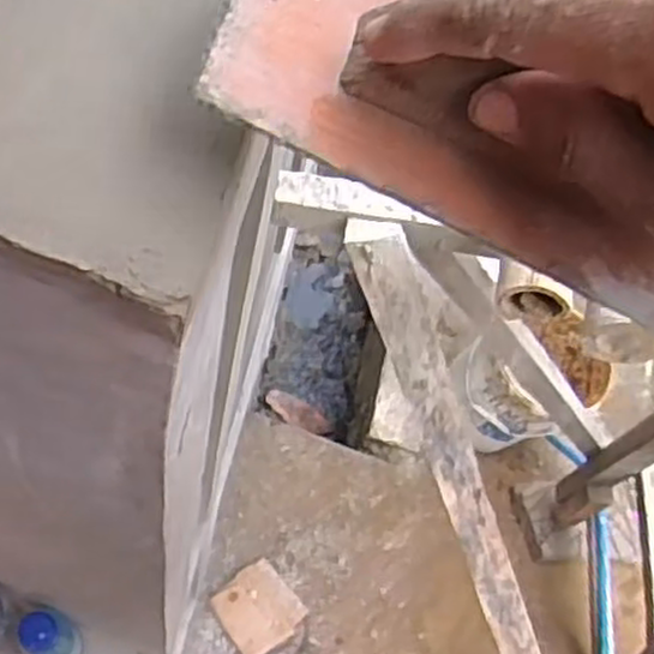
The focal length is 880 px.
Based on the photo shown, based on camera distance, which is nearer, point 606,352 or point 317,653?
point 606,352

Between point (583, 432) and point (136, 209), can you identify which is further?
point (583, 432)

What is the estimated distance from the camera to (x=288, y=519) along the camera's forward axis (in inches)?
77.95

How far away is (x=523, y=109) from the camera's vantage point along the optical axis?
228 mm

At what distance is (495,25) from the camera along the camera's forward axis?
20.5cm

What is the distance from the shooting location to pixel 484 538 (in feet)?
4.097

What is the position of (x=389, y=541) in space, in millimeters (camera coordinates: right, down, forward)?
(130, 478, 2036)

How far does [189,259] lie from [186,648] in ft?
5.651

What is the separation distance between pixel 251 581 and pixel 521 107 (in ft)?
5.871

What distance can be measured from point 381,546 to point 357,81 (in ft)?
6.137

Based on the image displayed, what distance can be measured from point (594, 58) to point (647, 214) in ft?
0.126

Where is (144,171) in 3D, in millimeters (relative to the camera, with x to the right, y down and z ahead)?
(-57, -49, 268)

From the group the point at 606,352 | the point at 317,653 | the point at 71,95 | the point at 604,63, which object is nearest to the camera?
the point at 604,63

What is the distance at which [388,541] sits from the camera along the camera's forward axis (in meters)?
2.033

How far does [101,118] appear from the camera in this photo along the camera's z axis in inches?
10.69

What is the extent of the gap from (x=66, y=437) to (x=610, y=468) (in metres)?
1.527

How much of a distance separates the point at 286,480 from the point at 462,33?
1843 mm

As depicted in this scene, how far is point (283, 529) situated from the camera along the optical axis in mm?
1967

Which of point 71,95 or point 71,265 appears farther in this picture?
point 71,95

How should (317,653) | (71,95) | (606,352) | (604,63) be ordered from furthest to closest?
1. (317,653)
2. (606,352)
3. (71,95)
4. (604,63)

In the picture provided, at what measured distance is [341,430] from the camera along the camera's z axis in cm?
251.6

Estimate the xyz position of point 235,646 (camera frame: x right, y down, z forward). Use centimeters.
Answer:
(-19.4, 65.7, 183.9)

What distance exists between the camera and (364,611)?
1923 millimetres
